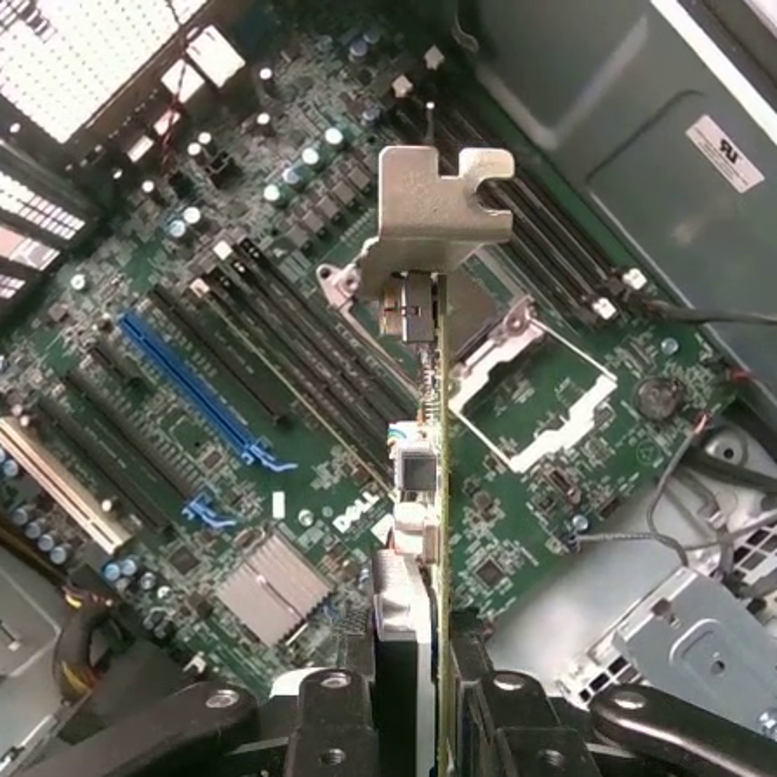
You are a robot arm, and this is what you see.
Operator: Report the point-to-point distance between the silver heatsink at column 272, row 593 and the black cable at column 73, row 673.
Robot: 0.098 m
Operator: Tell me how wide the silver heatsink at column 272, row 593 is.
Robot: 0.044 m
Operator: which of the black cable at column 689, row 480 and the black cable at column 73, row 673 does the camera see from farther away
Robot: The black cable at column 689, row 480
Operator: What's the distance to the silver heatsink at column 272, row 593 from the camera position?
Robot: 0.345 m
